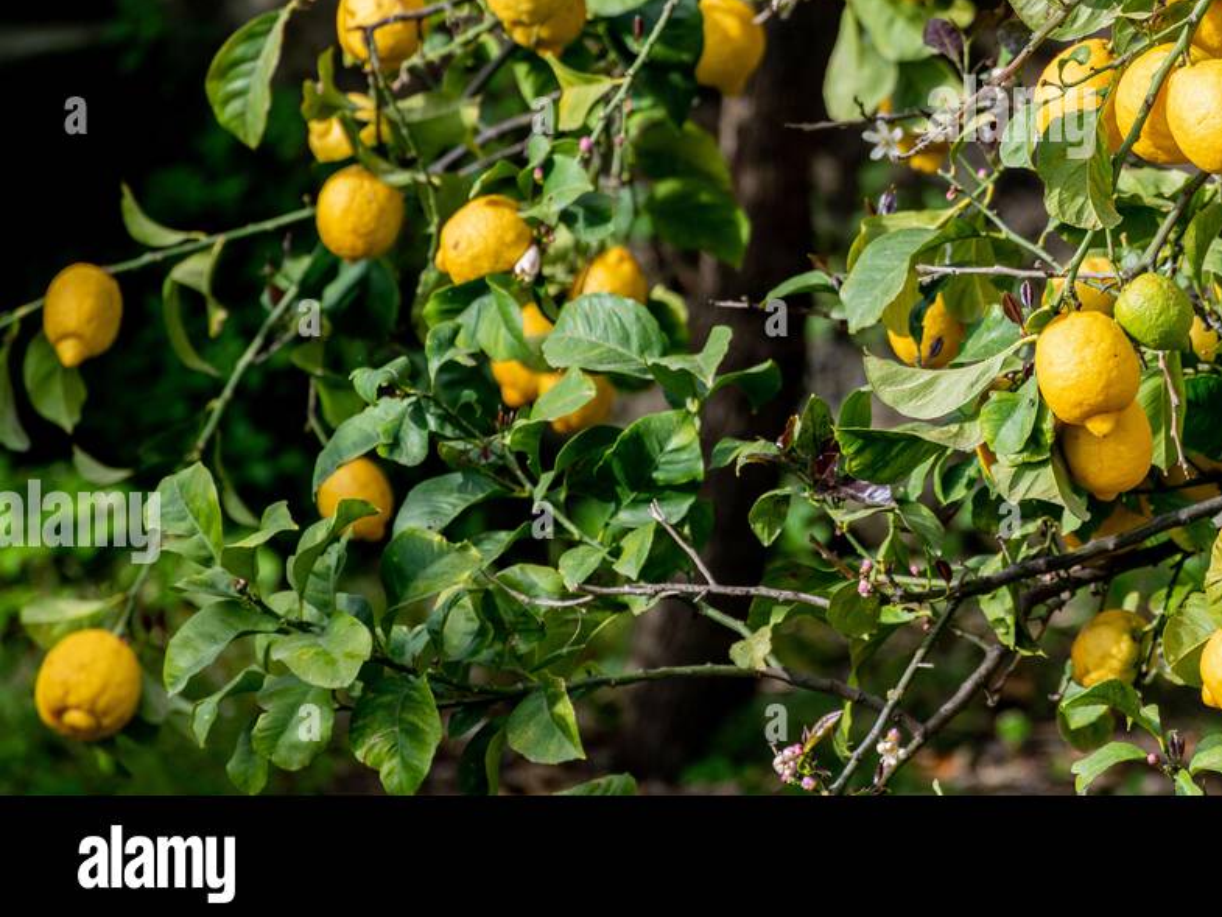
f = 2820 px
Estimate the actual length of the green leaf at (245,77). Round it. 0.1 m.
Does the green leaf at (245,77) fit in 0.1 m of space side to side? Yes.
